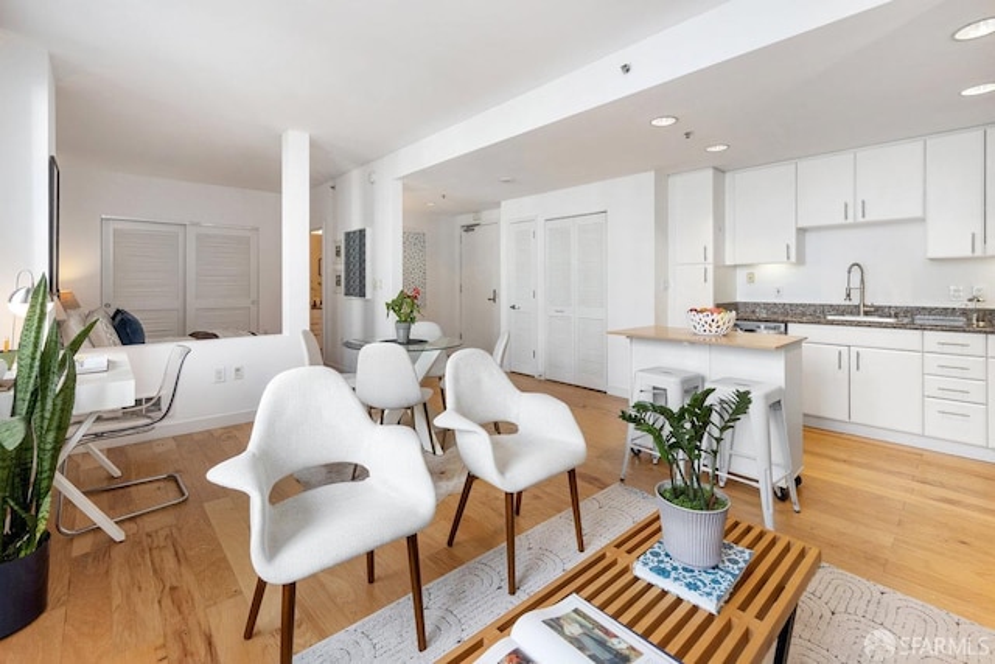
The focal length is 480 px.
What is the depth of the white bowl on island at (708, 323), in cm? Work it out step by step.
Endpoints: (688, 320), (735, 320)
Actual span ~ 28.0 cm
Span in pixels = 735 - 688 = 47 px
Distance from the camera = focal length * actual span / span in pixels = 480 * 28.0 / 47 = 286.0 cm
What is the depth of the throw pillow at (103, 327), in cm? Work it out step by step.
Endpoints: (92, 309), (107, 347)
Actual span ~ 31.8 cm
Span in pixels = sqrt((107 - 92)**2 + (347 - 309)**2) = 41 px
Distance from the camera = focal length * actual span / span in pixels = 480 * 31.8 / 41 = 372.3 cm
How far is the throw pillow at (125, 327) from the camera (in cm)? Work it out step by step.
Endpoints: (118, 308), (136, 344)
Actual span ~ 35.5 cm
Span in pixels = sqrt((136 - 118)**2 + (344 - 308)**2) = 40 px
Distance from the camera = focal length * actual span / span in pixels = 480 * 35.5 / 40 = 426.0 cm
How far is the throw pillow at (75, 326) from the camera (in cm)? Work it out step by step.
Endpoints: (83, 311), (83, 348)
Actual span ~ 29.4 cm
Span in pixels = 348 - 311 = 37 px
Distance from the camera = focal length * actual span / span in pixels = 480 * 29.4 / 37 = 381.4 cm
